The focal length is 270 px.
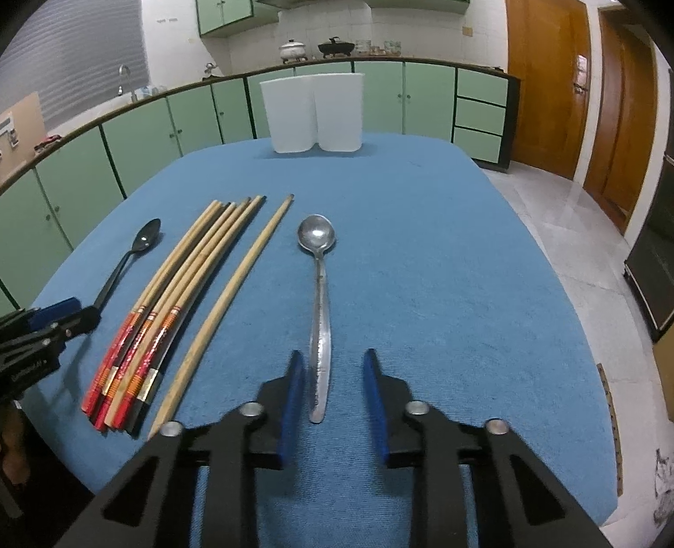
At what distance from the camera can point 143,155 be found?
1162 mm

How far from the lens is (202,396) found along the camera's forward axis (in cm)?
11.5

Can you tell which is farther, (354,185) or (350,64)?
(350,64)

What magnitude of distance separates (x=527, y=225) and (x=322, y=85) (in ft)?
4.29

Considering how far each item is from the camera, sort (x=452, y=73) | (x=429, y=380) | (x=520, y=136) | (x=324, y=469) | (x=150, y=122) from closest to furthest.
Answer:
(x=324, y=469), (x=429, y=380), (x=150, y=122), (x=452, y=73), (x=520, y=136)

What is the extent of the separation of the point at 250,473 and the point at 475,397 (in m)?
0.10

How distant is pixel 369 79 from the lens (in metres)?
1.56

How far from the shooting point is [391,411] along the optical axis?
0.248ft

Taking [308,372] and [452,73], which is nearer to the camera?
[308,372]

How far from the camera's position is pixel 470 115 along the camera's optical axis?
4.923ft

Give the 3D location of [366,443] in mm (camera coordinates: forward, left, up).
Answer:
(97, -13, -71)

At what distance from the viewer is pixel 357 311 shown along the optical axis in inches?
6.00

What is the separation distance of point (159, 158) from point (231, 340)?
1708 millimetres

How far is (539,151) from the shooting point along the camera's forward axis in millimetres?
1810

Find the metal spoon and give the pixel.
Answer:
(320, 315)

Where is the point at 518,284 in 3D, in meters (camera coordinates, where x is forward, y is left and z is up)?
(0.160, -0.129, -0.006)

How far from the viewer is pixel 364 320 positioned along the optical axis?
0.15m

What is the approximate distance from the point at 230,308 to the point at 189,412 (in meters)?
0.07
